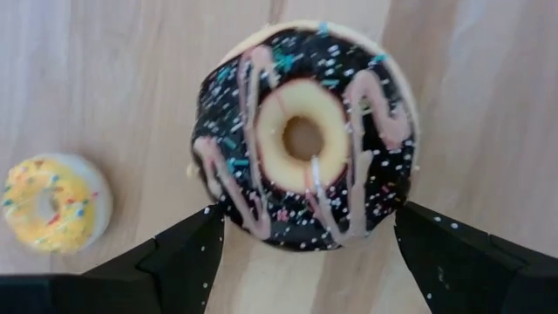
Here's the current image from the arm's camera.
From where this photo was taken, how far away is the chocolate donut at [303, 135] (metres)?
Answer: The camera is 0.100 metres from the chocolate donut at [303, 135].
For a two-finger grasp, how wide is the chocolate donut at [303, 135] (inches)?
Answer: 3.0 inches
